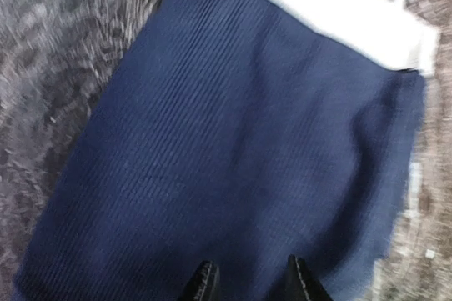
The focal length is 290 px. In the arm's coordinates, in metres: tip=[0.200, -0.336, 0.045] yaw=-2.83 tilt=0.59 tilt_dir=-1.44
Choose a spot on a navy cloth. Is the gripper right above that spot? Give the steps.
Navy cloth: at (245, 143)
Spot straight below the gripper: (246, 254)
Offset right in the picture ≈ 0.000 m
Offset up in the picture ≈ 0.048 m
Picture right, in the arm's axes = (cos(yaw), sin(yaw)) = (cos(-2.83), sin(-2.83)) = (-0.952, -0.307)
Picture up, in the arm's axes = (-sin(yaw), cos(yaw)) = (0.307, -0.952)
Move = offset right * picture right + offset up * picture up = 0.000 * (-0.952, -0.307) + 0.048 * (0.307, -0.952) = (0.015, -0.046) m
New position = tip + move = (0.200, -0.336) + (0.015, -0.046) = (0.215, -0.382) m
Length of the move = sqrt(0.015^2 + (-0.046)^2) = 0.048 m
Lined up (within 0.02 m)? 0.048 >= 0.02, so no
